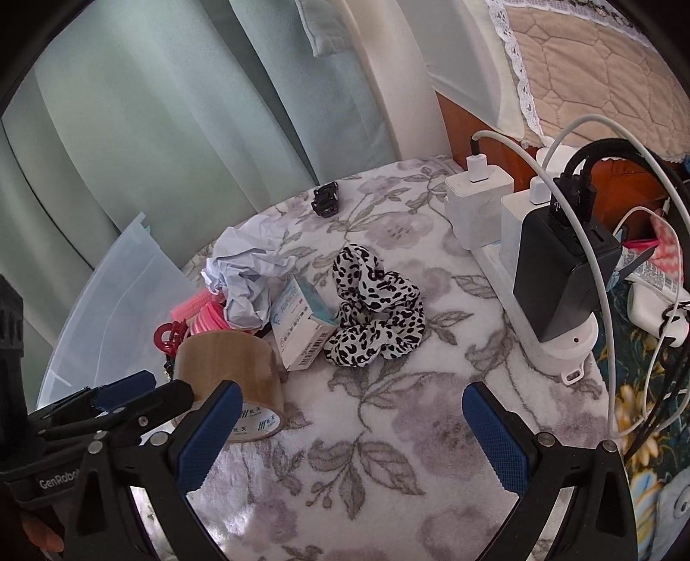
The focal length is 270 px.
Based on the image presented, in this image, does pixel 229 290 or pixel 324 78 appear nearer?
pixel 229 290

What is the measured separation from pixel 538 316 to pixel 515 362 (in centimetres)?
4.4

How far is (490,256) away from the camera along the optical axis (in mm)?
170

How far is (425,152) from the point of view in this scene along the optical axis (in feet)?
1.17

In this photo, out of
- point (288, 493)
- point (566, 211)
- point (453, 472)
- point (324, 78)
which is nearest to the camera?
point (566, 211)

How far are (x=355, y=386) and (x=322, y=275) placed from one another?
0.418ft

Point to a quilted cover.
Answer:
(582, 73)

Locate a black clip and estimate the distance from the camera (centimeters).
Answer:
(325, 200), 31.9 centimeters

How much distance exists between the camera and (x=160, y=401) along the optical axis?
0.340 feet

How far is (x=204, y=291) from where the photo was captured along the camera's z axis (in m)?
0.29

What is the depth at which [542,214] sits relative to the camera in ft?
0.29

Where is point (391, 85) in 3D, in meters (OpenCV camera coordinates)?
(0.059, -0.308, 0.276)

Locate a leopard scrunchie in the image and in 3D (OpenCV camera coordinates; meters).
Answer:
(373, 313), at (0.017, 0.007, 0.189)

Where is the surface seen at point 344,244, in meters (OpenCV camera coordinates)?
(-0.006, -0.066, 0.285)

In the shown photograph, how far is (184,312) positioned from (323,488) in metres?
0.24

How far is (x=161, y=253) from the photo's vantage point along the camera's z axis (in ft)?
0.98

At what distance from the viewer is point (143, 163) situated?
0.27 m

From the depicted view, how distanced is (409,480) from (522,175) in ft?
0.79

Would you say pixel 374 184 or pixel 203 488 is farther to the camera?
pixel 374 184

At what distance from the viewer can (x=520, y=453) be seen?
56 millimetres
